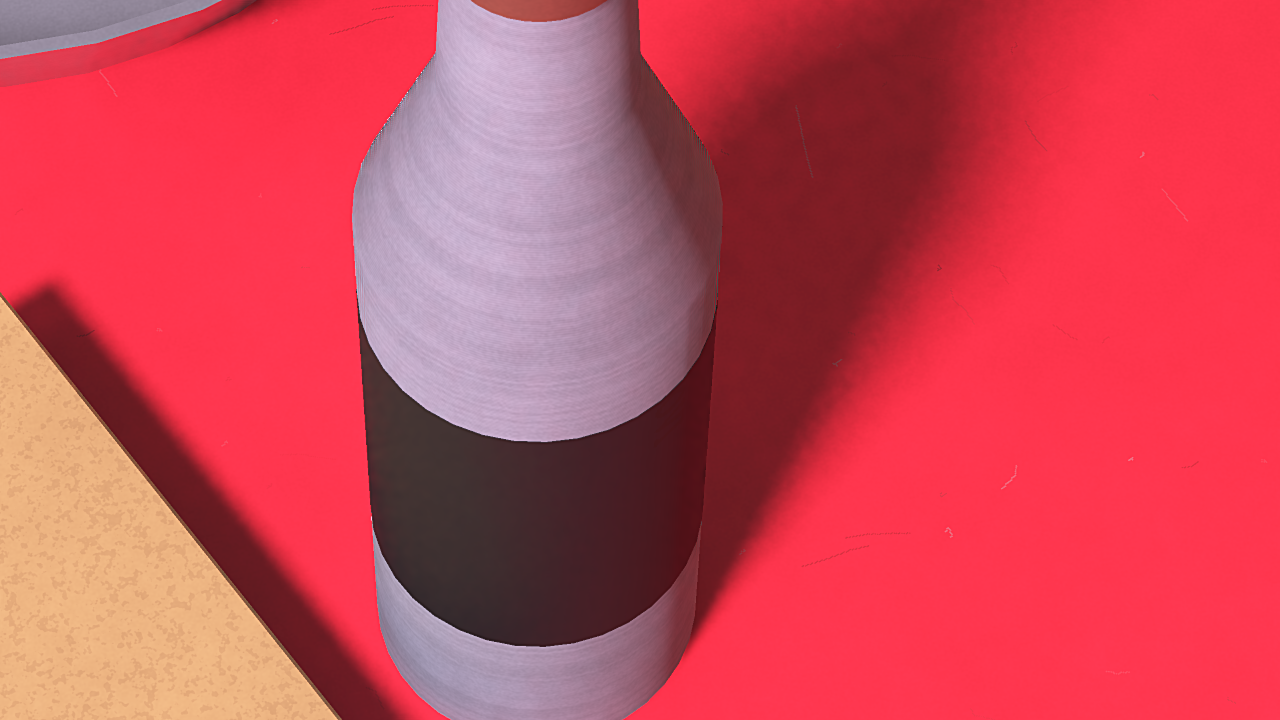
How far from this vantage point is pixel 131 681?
808 millimetres

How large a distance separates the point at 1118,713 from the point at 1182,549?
0.037 metres

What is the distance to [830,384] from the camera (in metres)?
0.867

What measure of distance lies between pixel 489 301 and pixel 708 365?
6.1 centimetres

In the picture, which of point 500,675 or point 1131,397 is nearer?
point 500,675

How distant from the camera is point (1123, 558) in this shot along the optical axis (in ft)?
2.787

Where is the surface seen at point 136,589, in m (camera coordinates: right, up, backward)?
(-0.092, -0.042, -0.817)

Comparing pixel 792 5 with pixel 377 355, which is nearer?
pixel 377 355

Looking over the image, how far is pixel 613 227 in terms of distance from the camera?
0.694 m

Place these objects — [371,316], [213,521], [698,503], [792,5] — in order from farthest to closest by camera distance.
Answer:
1. [792,5]
2. [213,521]
3. [698,503]
4. [371,316]

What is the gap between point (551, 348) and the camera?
2.313 feet

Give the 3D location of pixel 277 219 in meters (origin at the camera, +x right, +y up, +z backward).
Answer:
(-0.072, 0.028, -0.883)

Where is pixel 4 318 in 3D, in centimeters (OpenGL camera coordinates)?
(-12.0, 0.8, -84.5)

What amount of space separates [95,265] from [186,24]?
0.166ft

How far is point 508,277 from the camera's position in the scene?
2.284 feet

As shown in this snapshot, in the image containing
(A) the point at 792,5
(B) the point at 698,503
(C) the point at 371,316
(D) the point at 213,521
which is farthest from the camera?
(A) the point at 792,5

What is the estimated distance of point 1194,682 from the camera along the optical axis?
0.837 m

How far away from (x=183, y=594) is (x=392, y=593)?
0.130 feet

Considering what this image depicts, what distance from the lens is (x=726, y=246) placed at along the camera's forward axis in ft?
2.894

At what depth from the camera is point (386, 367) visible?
2.404 feet

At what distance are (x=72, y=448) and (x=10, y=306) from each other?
0.111ft

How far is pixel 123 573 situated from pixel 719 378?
4.93 inches

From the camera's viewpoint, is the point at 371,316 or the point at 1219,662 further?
the point at 1219,662
